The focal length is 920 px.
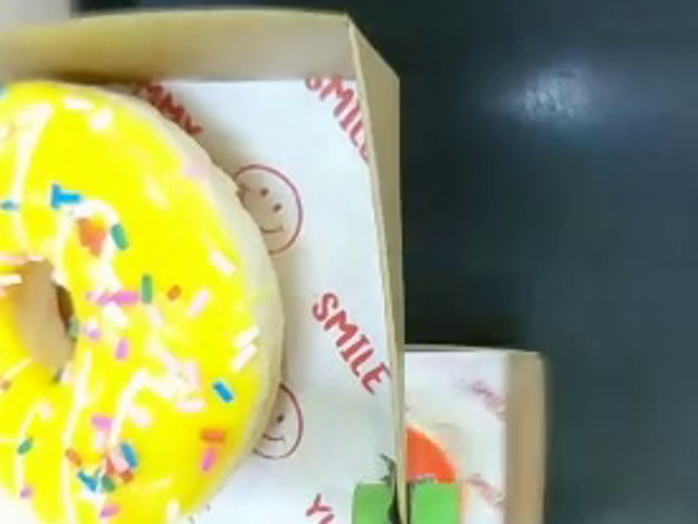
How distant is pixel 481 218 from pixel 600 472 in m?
0.12

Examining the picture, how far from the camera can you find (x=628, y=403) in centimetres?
37.0

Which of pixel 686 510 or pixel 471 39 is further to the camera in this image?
pixel 686 510

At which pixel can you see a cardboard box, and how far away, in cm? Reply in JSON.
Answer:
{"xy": [337, 82], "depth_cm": 16.0}

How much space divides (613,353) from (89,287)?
256 millimetres

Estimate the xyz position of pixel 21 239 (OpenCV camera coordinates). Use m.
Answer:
(-0.061, -0.004, 0.165)

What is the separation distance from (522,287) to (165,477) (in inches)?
8.72

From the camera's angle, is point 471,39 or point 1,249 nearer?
point 1,249

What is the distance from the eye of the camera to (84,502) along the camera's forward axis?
0.560 ft

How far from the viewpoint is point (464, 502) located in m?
0.37

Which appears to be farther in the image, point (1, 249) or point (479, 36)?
point (479, 36)

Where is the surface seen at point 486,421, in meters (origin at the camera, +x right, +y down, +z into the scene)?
(0.054, 0.063, 0.355)

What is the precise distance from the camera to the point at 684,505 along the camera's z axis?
0.38 m

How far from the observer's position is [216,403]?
6.32 inches

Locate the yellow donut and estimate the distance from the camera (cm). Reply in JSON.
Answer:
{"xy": [84, 310], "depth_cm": 16.4}

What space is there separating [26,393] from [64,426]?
1.1 centimetres

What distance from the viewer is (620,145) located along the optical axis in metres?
0.34

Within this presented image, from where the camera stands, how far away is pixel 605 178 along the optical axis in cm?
34.3

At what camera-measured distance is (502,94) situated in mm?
338
